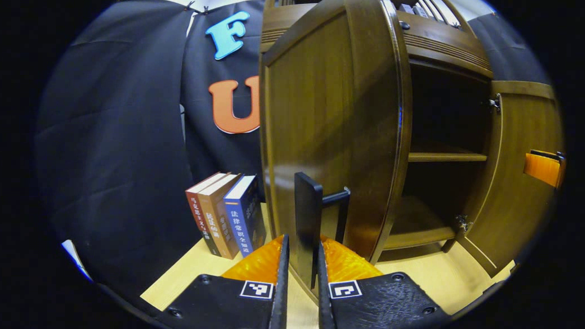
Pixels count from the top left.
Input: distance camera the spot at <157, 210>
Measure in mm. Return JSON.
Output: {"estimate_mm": 637}
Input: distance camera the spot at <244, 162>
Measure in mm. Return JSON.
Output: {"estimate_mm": 824}
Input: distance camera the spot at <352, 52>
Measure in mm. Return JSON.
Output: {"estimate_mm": 99}
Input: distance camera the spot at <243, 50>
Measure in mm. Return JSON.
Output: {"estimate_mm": 667}
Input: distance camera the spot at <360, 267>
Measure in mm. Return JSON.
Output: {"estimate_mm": 81}
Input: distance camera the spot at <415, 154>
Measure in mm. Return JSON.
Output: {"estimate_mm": 284}
